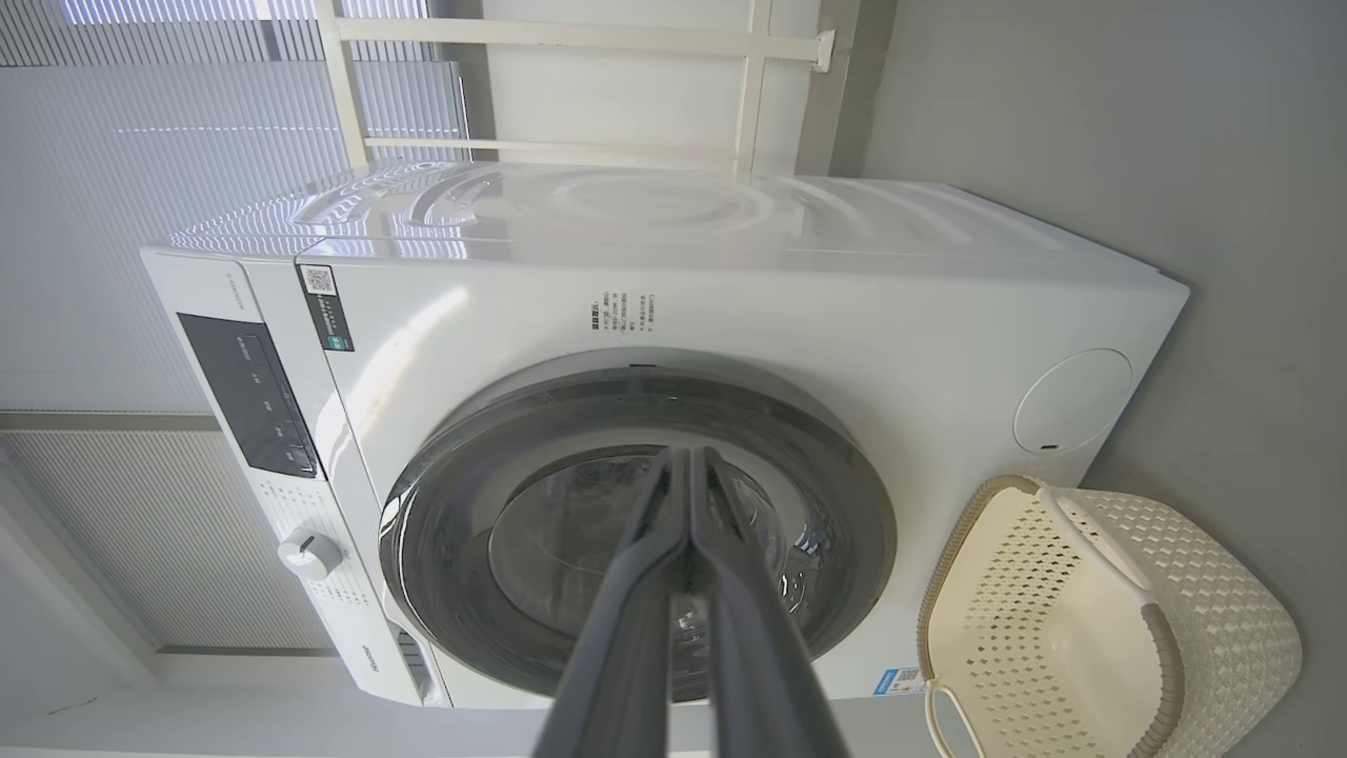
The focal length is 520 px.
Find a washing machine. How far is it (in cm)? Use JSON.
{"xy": [469, 327], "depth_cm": 36.5}
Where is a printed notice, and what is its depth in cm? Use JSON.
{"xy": [619, 308], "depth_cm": 36.2}
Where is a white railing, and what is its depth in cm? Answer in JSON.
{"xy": [750, 45], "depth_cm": 87.1}
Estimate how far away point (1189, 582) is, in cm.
31.2
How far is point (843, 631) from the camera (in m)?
0.52
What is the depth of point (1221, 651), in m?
0.28
